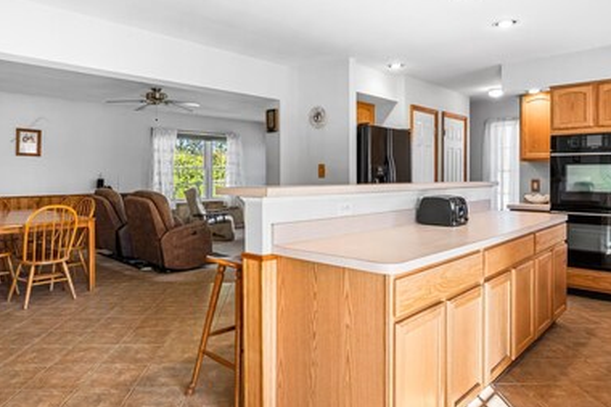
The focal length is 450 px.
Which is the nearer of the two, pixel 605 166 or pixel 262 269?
pixel 262 269

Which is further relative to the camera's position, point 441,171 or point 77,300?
point 441,171

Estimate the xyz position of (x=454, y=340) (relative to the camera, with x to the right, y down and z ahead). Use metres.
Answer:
(0.66, 0.61, 2.07)

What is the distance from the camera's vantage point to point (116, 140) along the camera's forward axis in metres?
7.69

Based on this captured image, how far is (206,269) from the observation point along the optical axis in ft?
18.3

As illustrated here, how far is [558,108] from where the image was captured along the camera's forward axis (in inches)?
179

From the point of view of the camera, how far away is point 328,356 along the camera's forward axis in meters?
1.86

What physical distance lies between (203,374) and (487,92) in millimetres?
5690

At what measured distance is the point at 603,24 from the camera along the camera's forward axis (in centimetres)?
367

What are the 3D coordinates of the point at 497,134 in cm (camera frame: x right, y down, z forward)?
(291, -106, 694)

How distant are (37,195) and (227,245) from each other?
2996mm

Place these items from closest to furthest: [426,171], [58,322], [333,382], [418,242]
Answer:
[333,382], [418,242], [58,322], [426,171]

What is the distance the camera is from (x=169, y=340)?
328cm

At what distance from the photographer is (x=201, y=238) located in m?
5.57

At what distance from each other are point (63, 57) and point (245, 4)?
4.66ft

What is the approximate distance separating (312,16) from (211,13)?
77cm

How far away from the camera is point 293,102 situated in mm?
5172

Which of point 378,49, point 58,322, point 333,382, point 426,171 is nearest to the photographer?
point 333,382

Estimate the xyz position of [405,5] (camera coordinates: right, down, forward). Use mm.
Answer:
(718, -1425, 3230)

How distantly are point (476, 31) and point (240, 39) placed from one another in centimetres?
204

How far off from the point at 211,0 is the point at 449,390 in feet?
9.18

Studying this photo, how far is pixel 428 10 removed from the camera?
3.33 meters

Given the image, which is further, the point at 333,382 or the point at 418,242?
the point at 418,242
